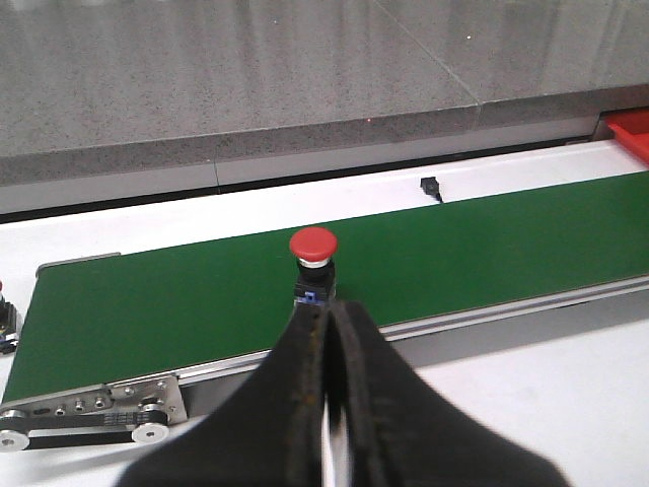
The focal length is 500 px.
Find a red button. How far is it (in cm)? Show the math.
Position in the image: (314, 244)
Opposite edges: (289, 244), (337, 244)
Size in pixels = 337 - 289 = 48 px
True size: about 3.9 cm
Depth = focal length * true size / size in pixels = 500 * 3.9 / 48 = 40.6 cm
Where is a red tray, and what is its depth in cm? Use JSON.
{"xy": [630, 126], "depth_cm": 78.4}
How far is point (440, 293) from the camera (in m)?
0.45
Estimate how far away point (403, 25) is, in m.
0.95
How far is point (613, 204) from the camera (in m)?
0.55
